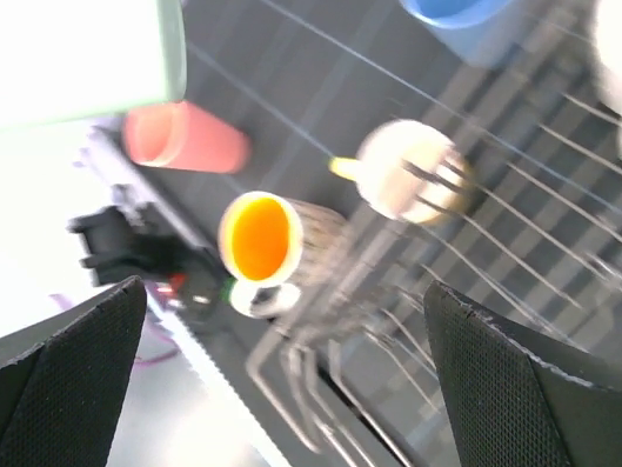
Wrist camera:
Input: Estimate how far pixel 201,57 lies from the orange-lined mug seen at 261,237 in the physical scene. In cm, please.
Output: The segment joining the orange-lined mug seen at 261,237 and pixel 201,57 has a length of 32.4 centimeters.
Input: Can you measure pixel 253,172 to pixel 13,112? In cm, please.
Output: Going straight from pixel 253,172 to pixel 13,112 covers 44.7 centimeters.
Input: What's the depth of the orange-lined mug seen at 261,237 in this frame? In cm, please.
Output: The estimated depth of the orange-lined mug seen at 261,237 from the camera is 48.1 centimeters.
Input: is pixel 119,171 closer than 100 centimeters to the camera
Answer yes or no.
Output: yes
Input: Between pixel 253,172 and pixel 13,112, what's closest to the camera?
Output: Between pixel 253,172 and pixel 13,112, the lens is nearest to pixel 13,112.
